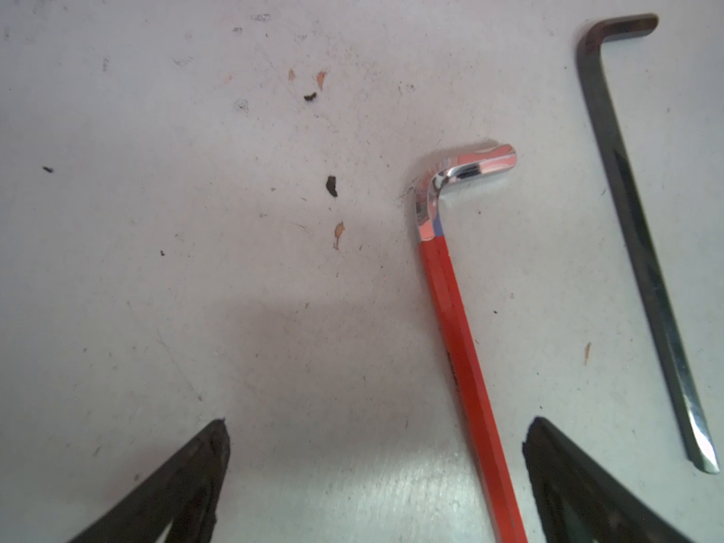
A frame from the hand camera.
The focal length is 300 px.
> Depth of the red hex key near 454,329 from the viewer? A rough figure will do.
121 millimetres
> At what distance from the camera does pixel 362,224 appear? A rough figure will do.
129 millimetres
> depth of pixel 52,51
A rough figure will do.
122 millimetres
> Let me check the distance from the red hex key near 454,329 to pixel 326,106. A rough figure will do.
103 millimetres
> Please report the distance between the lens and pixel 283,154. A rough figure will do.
128 millimetres
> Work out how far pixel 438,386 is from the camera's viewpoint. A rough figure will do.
127 millimetres
